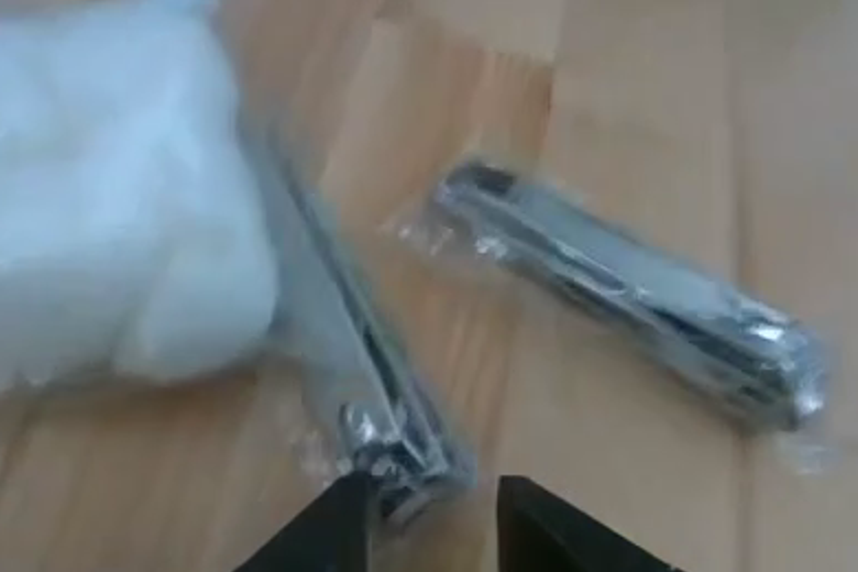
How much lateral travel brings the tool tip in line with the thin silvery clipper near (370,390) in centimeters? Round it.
left 1
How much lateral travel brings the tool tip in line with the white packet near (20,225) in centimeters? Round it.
left 6
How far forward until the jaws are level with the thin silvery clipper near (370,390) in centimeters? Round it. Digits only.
2
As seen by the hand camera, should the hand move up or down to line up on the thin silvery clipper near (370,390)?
up
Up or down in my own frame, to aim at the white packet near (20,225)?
up
